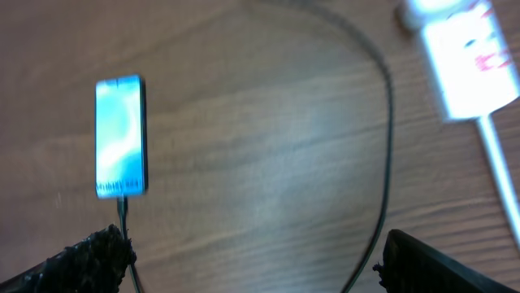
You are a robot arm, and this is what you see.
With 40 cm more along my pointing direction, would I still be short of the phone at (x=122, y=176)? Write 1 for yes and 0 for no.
0
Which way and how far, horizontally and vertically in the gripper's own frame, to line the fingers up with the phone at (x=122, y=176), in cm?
17.9 cm left / 10.9 cm down
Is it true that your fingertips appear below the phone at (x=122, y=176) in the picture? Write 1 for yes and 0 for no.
1
